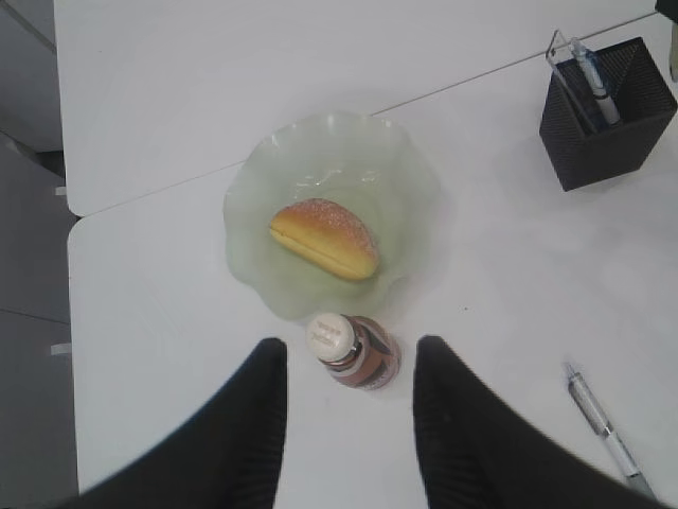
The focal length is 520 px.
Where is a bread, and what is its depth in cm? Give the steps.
Location: (314, 227)
Edge pixels: (282, 209), (378, 262)
Size in pixels = sqrt((378 - 282)^2 + (262 - 209)^2) = 110 px
True size: about 10.6 cm
Depth = focal length * true size / size in pixels = 520 * 10.6 / 110 = 50.1 cm
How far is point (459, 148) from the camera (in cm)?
55.0
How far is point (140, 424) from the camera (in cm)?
54.0
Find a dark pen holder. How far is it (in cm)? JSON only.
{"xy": [585, 156], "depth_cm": 44.0}
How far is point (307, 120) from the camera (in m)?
0.542
